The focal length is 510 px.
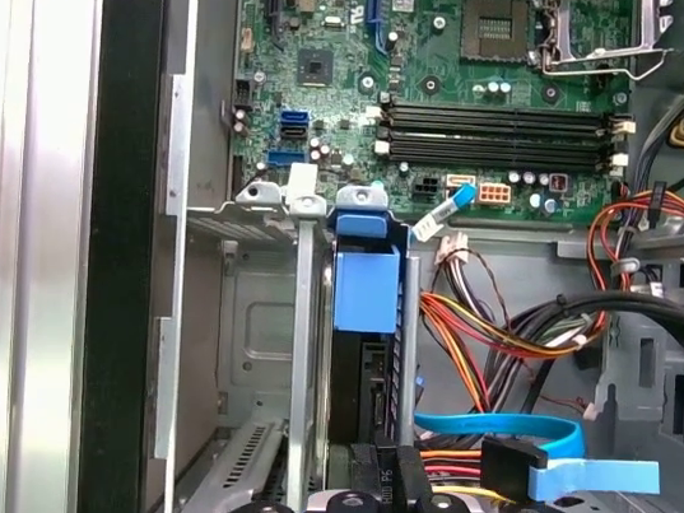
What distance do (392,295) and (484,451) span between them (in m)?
0.057

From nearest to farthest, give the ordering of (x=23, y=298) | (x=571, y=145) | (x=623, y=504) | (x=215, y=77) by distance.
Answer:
(x=623, y=504) < (x=215, y=77) < (x=571, y=145) < (x=23, y=298)

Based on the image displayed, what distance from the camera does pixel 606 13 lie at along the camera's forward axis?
0.311m

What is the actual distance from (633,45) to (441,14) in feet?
0.381

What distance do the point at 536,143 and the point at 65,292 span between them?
31.1 centimetres

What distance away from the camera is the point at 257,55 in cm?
31.2

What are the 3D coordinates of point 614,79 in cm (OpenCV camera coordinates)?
(16.9, -11.0, 30.9)

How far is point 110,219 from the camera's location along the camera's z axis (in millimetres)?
152

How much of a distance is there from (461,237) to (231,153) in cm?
15.0

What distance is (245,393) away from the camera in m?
0.316

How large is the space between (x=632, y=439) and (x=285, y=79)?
29.9 cm

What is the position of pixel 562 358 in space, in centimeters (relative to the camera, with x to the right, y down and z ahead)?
(14.2, 6.6, 31.8)

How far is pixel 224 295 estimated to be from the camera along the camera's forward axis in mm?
321

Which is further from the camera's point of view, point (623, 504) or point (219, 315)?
point (219, 315)

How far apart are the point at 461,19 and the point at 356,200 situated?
0.677 ft

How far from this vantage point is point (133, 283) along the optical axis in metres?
0.152

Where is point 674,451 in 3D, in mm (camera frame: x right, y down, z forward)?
(171, 100, 249)

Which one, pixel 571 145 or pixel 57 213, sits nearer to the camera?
pixel 571 145

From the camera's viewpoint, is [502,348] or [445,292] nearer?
[502,348]

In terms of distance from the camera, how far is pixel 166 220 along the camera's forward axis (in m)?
0.159

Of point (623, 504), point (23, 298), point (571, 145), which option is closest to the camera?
point (623, 504)

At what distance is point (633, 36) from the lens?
300 millimetres

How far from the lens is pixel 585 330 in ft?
0.880
